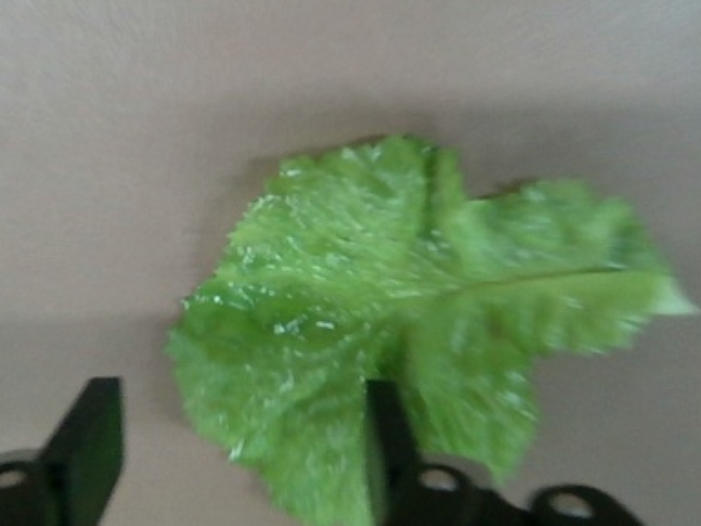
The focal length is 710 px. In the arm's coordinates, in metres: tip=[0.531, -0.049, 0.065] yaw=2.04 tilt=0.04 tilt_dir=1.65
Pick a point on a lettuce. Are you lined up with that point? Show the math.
Lettuce: at (426, 311)
Where the gripper would land: (243, 382)
Offset right in the image ≈ 0.051 m
Offset up in the image ≈ 0.020 m
Image right, in the arm's axes = (cos(yaw), sin(yaw)) = (cos(2.04), sin(2.04)) = (-0.452, 0.892)
Image up, in the arm's axes = (-sin(yaw), cos(yaw)) = (-0.892, -0.452)
Move = offset right * image right + offset up * image up = 0.051 * (-0.452, 0.892) + 0.020 * (-0.892, -0.452) = (-0.041, 0.036) m
Target = tip + move = (0.531, -0.049) + (-0.041, 0.036) = (0.490, -0.013) m
Distance to move = sqrt((-0.041)^2 + 0.036^2) = 0.055 m
Lined up (within 0.02 m)? 0.055 >= 0.02, so no
